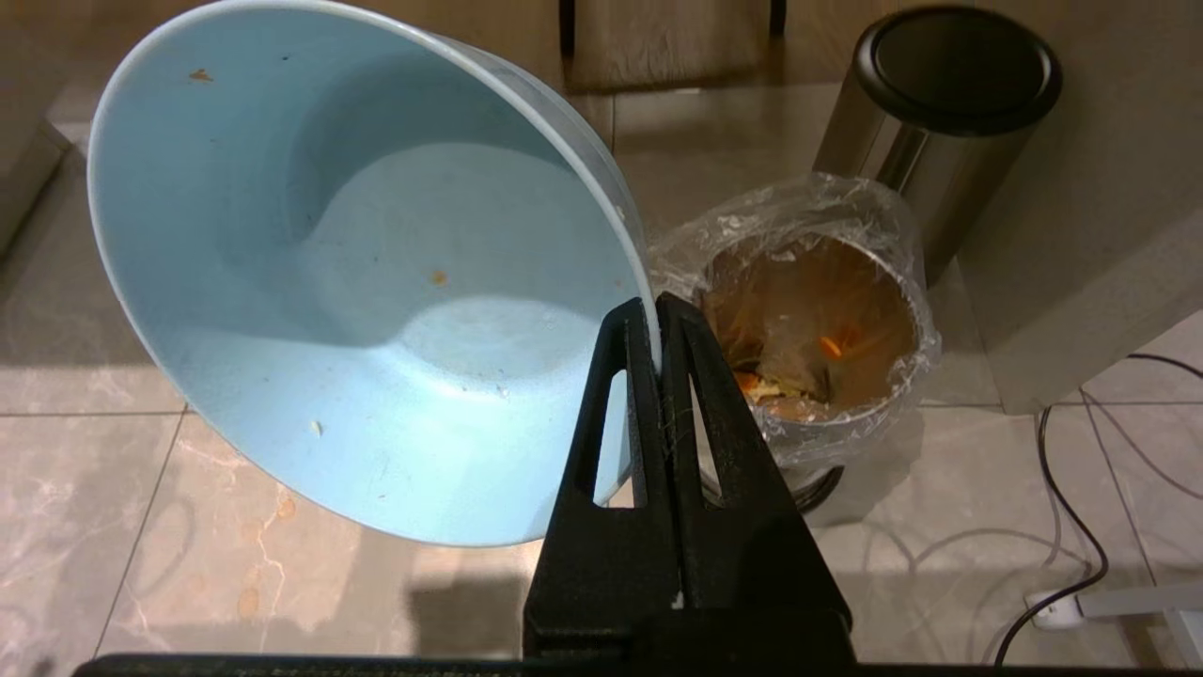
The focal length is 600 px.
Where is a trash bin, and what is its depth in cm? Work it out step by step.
Location: (950, 90)
Opposite edges: (849, 71), (1005, 174)
Size in pixels = √((1005 - 849)² + (174 - 71)²) = 187 px
True size ≈ 20.4 cm
Depth = focal length × true size / size in pixels = 600 × 20.4 / 187 = 65.5 cm
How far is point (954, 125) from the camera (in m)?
0.595
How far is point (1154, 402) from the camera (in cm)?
76.5
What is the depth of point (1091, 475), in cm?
72.5
